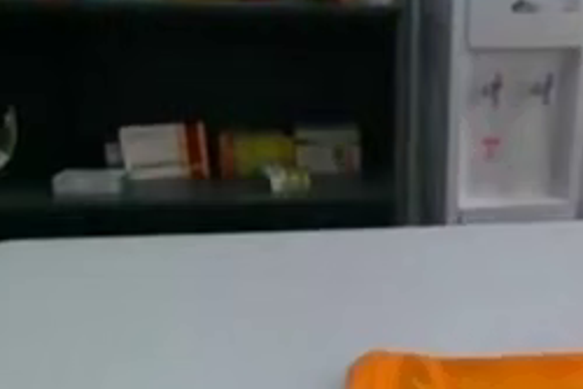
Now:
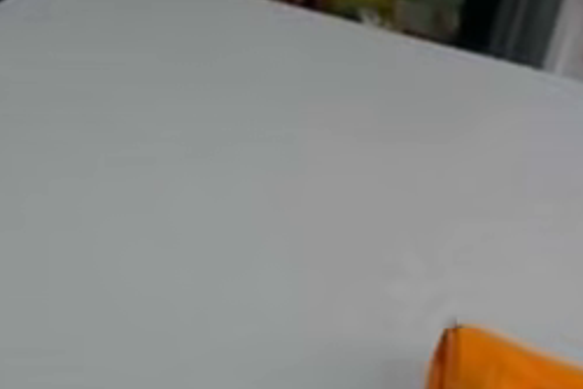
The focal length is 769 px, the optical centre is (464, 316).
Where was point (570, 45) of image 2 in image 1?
[466, 152]
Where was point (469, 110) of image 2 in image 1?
[359, 304]
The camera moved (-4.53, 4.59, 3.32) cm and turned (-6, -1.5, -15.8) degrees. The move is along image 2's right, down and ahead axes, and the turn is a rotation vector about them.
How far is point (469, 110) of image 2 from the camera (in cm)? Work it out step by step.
Same point in image 1: (359, 304)
Lens distortion: small
With the camera's turn undone = (359, 304) rotated by (6, 1.5, 15.8) degrees = (397, 199)
Parallax in y = 199 - 110 = 89 px
Pixels from centre = 199 - 316 = -117 px
Depth = (focal length * move down - pixels from centre * move ahead) / parallax = (769 * 4.59 - (-117) * 3.32) / 89 = (3529.71 - (-388.44)) / 89 = 3918.15 / 89 = 44.0 cm
